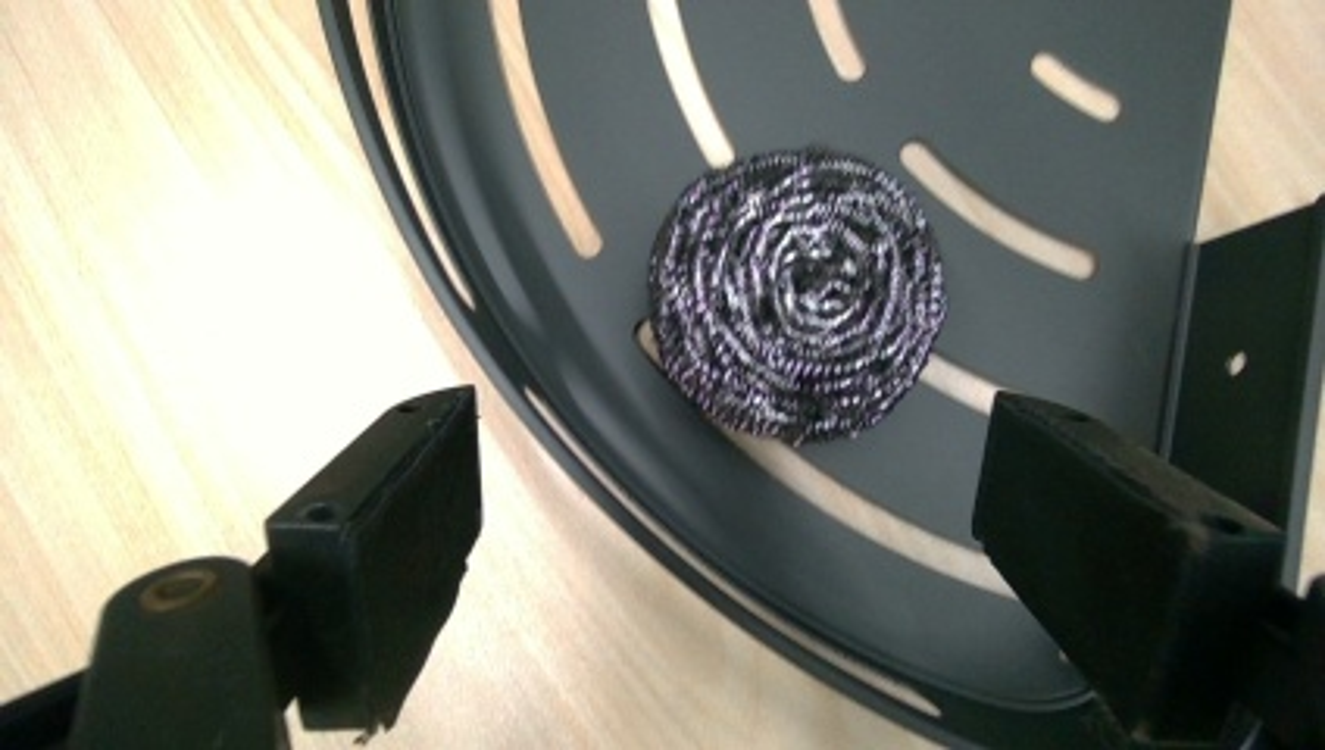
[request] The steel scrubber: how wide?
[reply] 5.9 cm.
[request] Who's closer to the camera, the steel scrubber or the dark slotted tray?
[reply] The steel scrubber.
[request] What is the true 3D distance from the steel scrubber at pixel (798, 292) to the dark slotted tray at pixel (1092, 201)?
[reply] 9.5 cm.
